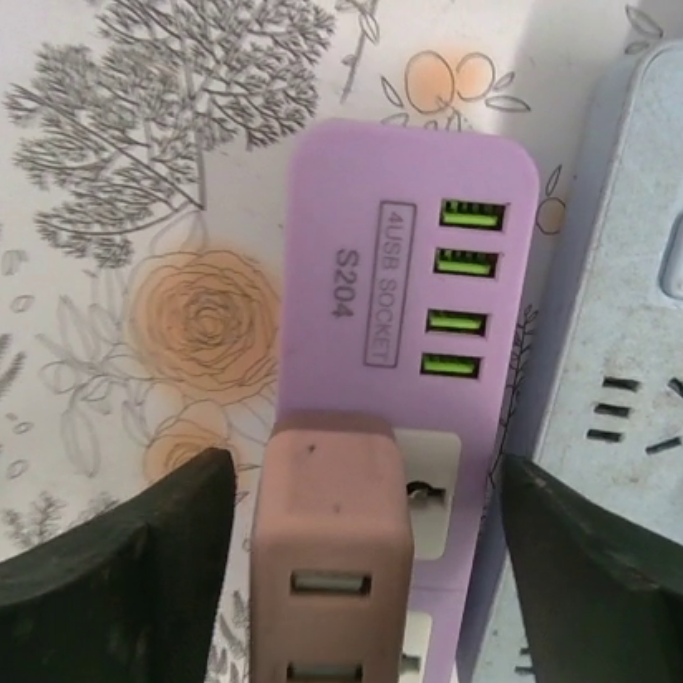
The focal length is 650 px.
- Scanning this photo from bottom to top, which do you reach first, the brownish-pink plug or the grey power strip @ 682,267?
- The brownish-pink plug
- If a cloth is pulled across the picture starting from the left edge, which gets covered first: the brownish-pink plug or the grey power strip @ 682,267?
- The brownish-pink plug
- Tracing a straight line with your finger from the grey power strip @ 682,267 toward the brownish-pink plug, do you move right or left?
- Left
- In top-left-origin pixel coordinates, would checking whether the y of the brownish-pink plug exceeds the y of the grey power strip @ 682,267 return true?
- Yes
